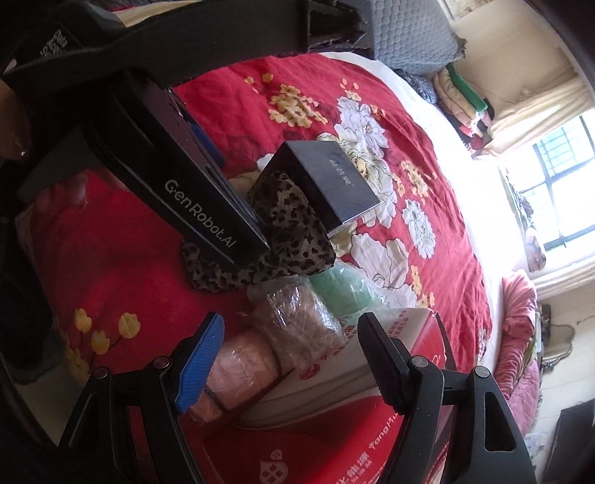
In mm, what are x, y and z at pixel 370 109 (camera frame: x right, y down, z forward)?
(163, -305, 391)

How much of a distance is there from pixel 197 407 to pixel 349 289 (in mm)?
132

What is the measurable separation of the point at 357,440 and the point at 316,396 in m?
0.040

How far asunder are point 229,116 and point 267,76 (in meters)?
0.127

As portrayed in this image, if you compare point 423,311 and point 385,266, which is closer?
point 423,311

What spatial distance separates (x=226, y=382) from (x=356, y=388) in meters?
0.079

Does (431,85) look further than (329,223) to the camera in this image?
Yes

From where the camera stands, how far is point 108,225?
12.2 cm

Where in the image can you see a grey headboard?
(408,33)

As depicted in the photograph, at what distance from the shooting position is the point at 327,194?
15.2 centimetres

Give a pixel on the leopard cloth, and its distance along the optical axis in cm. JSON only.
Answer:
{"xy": [293, 238], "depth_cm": 15.5}

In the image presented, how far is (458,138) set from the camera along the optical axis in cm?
108.2

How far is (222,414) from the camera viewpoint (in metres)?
0.116

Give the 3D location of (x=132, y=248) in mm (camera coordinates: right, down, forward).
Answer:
(-109, -5, 129)

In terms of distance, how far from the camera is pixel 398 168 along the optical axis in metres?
0.369

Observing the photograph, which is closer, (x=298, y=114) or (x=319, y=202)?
(x=319, y=202)

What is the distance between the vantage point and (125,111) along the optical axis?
1.38 inches

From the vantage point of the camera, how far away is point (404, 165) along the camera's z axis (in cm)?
38.7

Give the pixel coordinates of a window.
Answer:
(557, 178)

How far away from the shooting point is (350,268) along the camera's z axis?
0.176 m
